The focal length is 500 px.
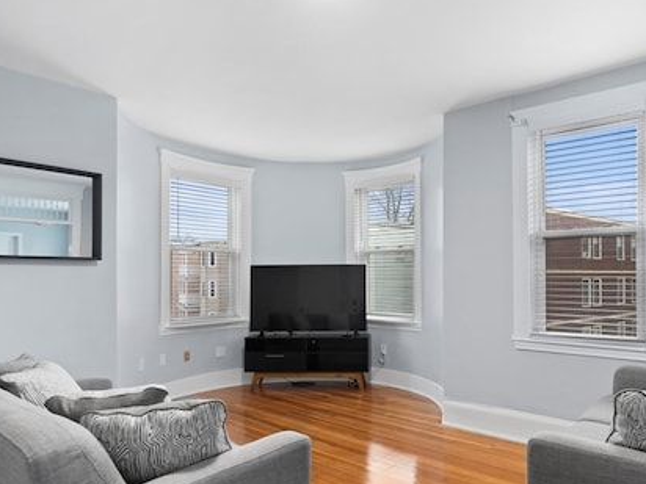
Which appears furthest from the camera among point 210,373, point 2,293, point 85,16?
point 210,373

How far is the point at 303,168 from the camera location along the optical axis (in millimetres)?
6084

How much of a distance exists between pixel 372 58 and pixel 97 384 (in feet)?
7.92

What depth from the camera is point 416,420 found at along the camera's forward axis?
404 cm

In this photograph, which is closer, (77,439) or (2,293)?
(77,439)

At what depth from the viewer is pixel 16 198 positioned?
3.39 metres

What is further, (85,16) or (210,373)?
(210,373)

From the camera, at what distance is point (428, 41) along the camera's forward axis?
9.28 feet

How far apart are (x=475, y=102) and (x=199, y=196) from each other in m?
3.04

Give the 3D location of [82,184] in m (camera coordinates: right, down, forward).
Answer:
(-1.62, -0.38, 3.71)

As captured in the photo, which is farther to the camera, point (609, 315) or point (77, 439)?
point (609, 315)

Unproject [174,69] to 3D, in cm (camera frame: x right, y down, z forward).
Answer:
(-91, -107, 338)

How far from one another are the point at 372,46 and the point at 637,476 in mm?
2465

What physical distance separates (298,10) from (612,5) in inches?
60.1

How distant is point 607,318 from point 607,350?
0.21 m

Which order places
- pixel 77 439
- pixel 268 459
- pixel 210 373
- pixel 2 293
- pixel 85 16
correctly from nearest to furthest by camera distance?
pixel 77 439 → pixel 268 459 → pixel 85 16 → pixel 2 293 → pixel 210 373

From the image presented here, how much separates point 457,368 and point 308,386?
2071 millimetres

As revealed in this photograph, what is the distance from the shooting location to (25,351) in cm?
338

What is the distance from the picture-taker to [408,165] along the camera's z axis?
536 cm

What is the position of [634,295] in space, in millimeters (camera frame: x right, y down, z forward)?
(2003, 341, 3014)

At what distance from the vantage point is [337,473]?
2981 mm

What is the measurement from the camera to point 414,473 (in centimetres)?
293

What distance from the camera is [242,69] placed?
334cm
